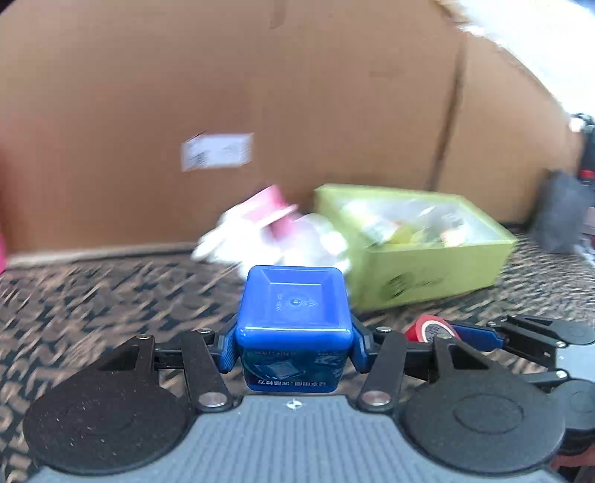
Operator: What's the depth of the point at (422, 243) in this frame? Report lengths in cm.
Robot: 33.3
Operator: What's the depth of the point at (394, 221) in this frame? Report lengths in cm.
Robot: 43.7
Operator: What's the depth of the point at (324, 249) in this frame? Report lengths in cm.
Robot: 32.1
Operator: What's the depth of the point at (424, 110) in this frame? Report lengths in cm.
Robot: 38.9
